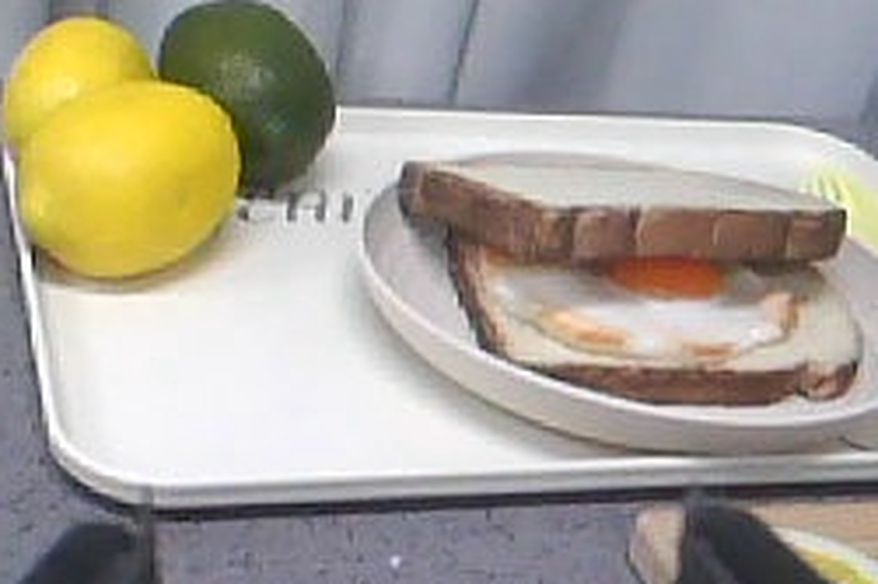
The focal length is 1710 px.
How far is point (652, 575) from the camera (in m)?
0.467
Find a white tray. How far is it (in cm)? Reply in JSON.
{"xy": [236, 379], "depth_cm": 53.9}
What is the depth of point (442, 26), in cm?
78.5
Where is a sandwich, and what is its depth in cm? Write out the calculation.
Location: (631, 281)
Endpoints: (452, 281), (830, 281)
Apparent span = 830 - 452 = 378 px
Actual span ≈ 13.9 cm
Distance from the camera = focal length × actual span / apparent span = 1710 × 13.9 / 378 = 62.9 cm
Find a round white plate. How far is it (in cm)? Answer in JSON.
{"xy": [407, 257], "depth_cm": 61.9}
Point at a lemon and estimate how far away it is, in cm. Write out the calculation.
Location: (127, 180)
Endpoints: (19, 180), (236, 180)
Apparent span = 236 - 19 = 217 px
Actual span ≈ 7.3 cm
Distance from the camera = focal length × actual span / apparent span = 1710 × 7.3 / 217 = 57.5 cm
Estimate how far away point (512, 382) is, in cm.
52.0
